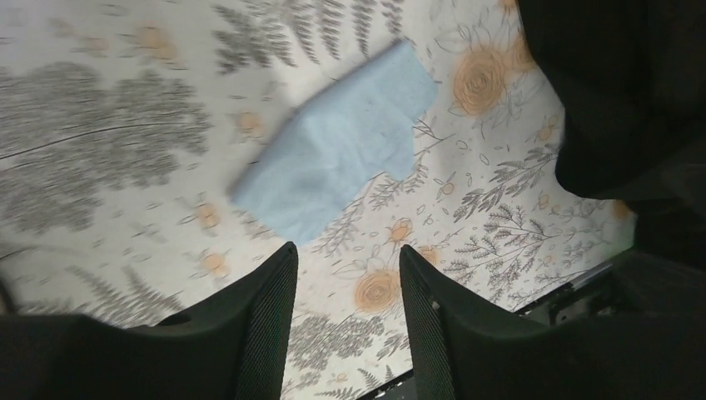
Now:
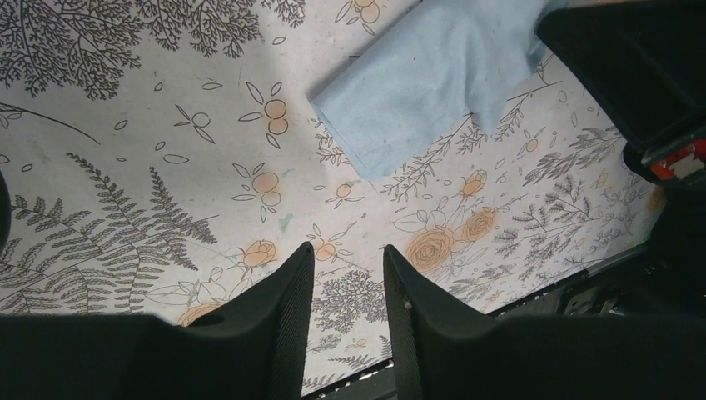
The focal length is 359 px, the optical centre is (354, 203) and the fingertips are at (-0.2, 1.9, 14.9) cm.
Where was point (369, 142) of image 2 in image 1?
[288, 217]
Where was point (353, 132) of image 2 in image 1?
[271, 213]
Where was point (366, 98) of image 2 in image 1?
[273, 188]
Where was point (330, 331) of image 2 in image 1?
[307, 369]
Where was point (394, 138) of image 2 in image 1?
[308, 211]
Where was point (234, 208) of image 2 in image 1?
[194, 284]
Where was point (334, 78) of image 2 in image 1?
[243, 180]
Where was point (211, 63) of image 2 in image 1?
[149, 192]
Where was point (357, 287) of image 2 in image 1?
[319, 329]
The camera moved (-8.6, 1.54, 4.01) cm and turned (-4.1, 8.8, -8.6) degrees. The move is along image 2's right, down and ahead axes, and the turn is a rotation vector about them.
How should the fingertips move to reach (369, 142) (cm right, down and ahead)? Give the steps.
Match in image 1: (288, 217)
Lens distortion: small
With the camera's turn undone = (288, 217) rotated by (4.1, -8.8, 8.6) degrees = (230, 177)
Shift in x = 230 - 369 = -139 px
Pixels from centre = 230 - 354 = -124 px
Depth = (focal length * move right - pixels from centre * move ahead) / shift = (359 * (-8.6) - (-124) * 4.01) / (-139) = (-3087.4 - (-497.24)) / (-139) = -2590.16 / (-139) = 18.6 cm
Right of the camera = (x - centre x) * depth / focal length = (369 - 354) * 18.6 / 359 = 0.8 cm
Down from the camera = (y - centre y) * depth / focal length = (142 - 203) * 18.6 / 359 = -3.2 cm
From the fingertips = (right, down, depth) - fingertips = (0.8, -3.2, 18.6) - (-0.2, 1.9, 14.9) = (1.0, -5.1, 3.7) cm
Between the fingers? no
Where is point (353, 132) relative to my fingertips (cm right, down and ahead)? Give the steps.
Match in image 1: (271, 213)
Lens distortion: small
With the camera's turn undone = (271, 213) rotated by (4.1, -8.8, 8.6) degrees = (212, 170)
Shift in x = 212 - 353 = -141 px
Pixels from centre = 212 - 354 = -142 px
Depth = (focal length * move right - pixels from centre * move ahead) / shift = (359 * (-8.6) - (-142) * 4.01) / (-141) = (-3087.4 - (-569.42)) / (-141) = -2517.98 / (-141) = 17.9 cm
Right of the camera = (x - centre x) * depth / focal length = (353 - 354) * 17.9 / 359 = 0.0 cm
Down from the camera = (y - centre y) * depth / focal length = (132 - 203) * 17.9 / 359 = -3.5 cm
From the fingertips = (right, down, depth) - fingertips = (0.0, -3.5, 17.9) - (-0.2, 1.9, 14.9) = (0.2, -5.4, 3.0) cm
Between the fingers? no
